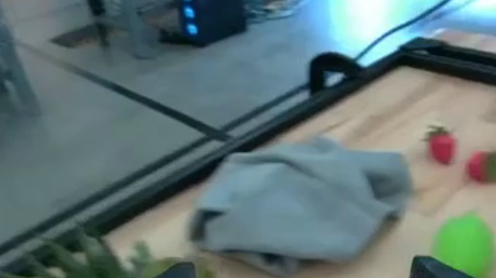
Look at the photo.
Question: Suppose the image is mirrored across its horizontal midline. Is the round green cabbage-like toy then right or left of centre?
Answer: right

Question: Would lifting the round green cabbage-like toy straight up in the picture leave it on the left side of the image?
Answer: no

